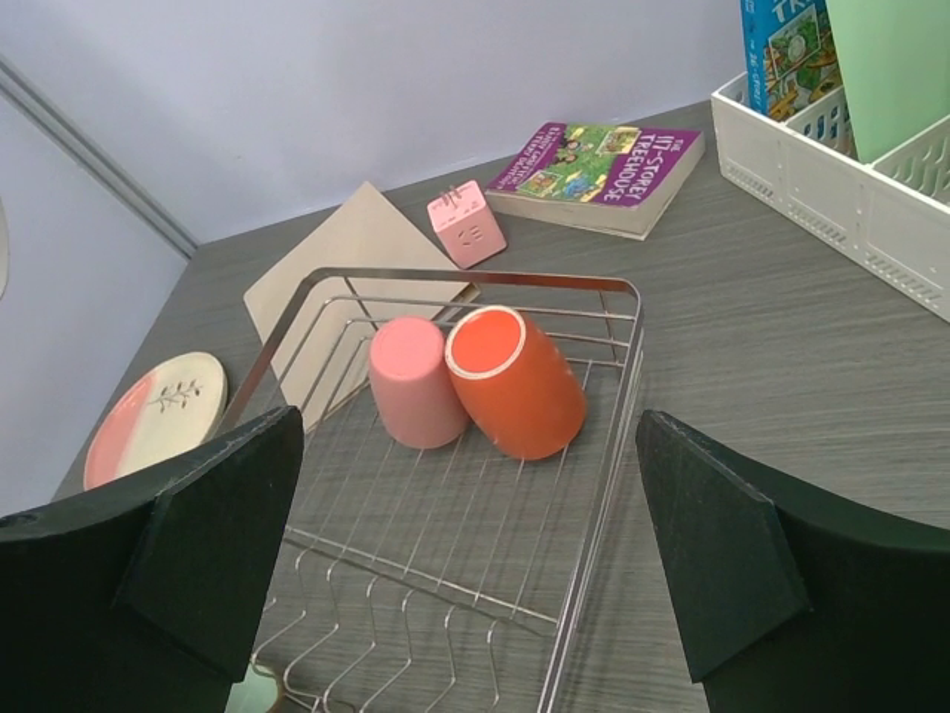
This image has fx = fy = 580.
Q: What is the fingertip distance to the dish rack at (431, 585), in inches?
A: 12.9 inches
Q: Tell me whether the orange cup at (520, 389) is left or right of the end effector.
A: right
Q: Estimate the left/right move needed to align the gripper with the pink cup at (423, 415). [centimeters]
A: 3.8 centimeters left
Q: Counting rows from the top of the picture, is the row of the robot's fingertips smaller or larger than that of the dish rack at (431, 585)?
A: smaller
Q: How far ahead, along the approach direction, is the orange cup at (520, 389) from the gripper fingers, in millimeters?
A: 142 millimeters
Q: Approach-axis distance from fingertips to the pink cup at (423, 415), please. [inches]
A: 6.4 inches
